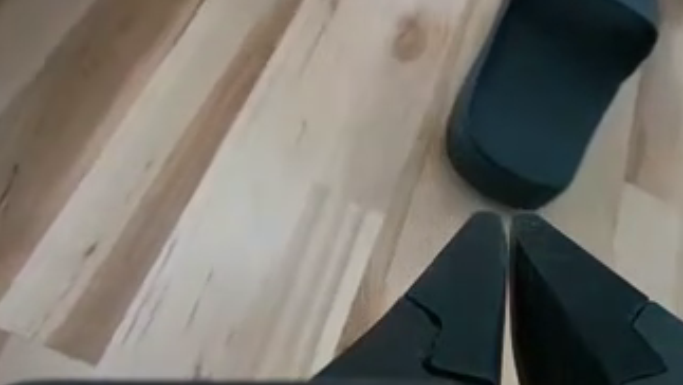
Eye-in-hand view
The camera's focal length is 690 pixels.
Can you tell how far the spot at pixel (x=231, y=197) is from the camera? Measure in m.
0.337 meters
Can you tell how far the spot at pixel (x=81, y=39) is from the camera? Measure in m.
0.348 meters
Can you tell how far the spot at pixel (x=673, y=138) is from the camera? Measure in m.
0.429 meters
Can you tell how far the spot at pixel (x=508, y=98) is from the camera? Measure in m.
0.370 meters
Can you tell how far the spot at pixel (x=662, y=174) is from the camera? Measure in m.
0.416 meters
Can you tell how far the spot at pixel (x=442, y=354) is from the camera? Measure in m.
0.063 meters
